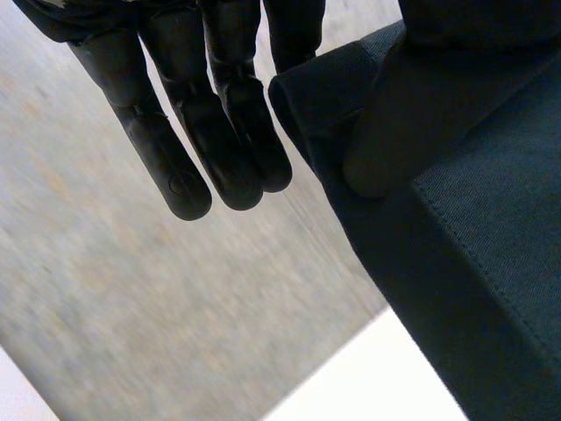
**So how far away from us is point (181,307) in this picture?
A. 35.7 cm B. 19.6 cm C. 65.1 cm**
C. 65.1 cm

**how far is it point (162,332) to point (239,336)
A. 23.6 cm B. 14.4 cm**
B. 14.4 cm

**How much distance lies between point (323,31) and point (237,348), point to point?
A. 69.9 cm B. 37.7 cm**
A. 69.9 cm

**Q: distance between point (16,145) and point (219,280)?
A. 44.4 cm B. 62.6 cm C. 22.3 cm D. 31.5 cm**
A. 44.4 cm

